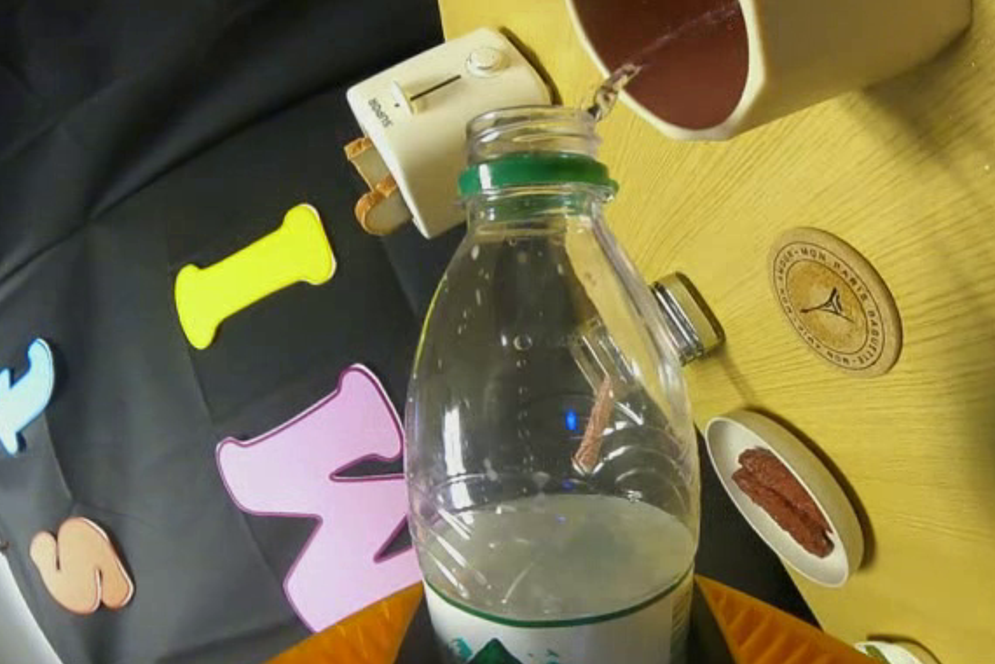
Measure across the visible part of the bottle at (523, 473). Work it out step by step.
Actual size ~ 5.8 cm
Endpoints: (409, 489), (699, 450)
Apparent size = sqrt((699 - 409)**2 + (489 - 450)**2) = 293 px
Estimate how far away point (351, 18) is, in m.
0.78
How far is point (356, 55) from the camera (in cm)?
86.0
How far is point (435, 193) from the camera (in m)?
0.46
